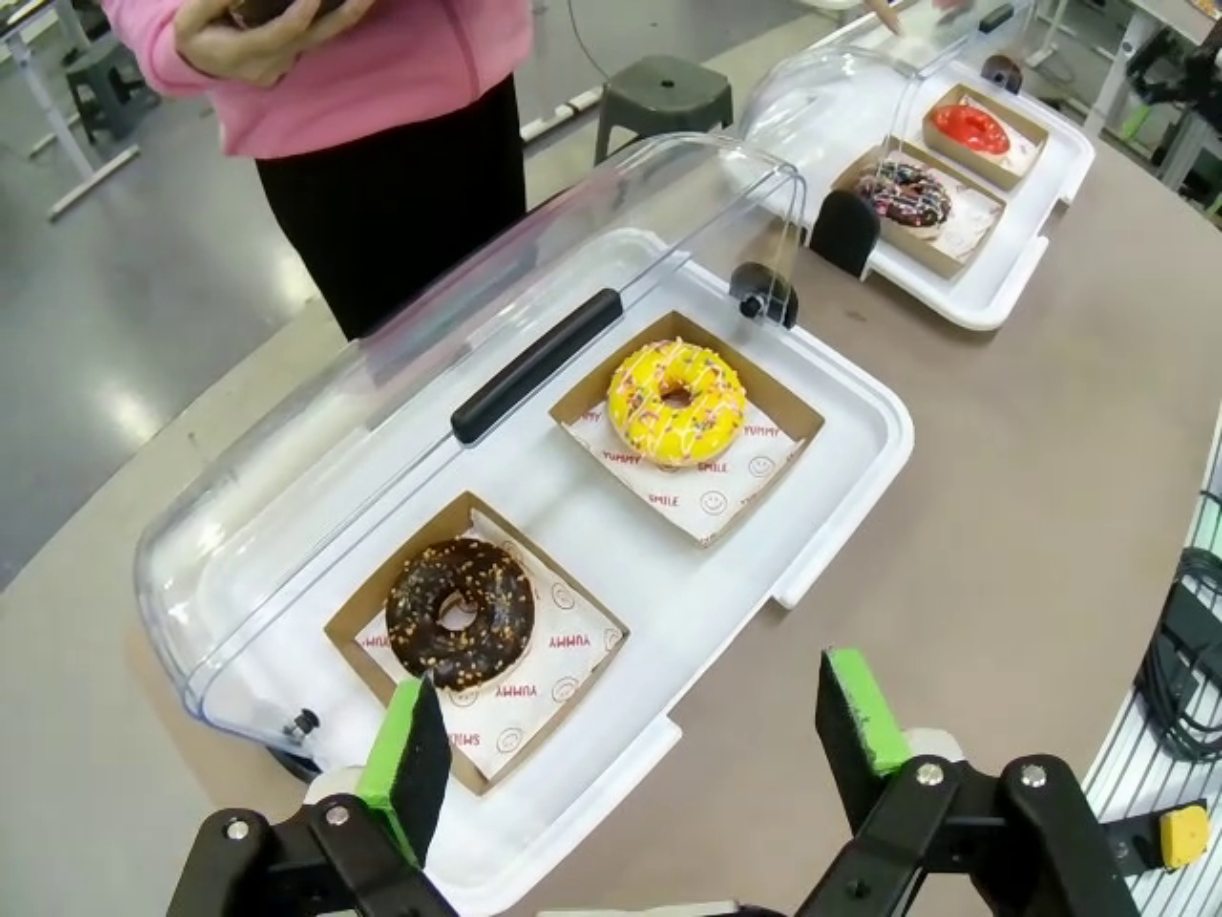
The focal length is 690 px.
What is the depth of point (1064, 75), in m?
2.24
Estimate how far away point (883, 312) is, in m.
0.54
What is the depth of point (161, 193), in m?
2.08
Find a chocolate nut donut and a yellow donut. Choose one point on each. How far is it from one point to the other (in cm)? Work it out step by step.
Chocolate nut donut: pixel (468, 572), depth ≈ 40.7 cm
Yellow donut: pixel (676, 402), depth ≈ 47.4 cm
Gap across the image ≈ 17.0 cm
Depth gap = 47.4 − 40.7 = 6.7 cm
Distance = √(gap across the image² + depth gap²) = √(17.0² + 6.7²) = 18.3 cm
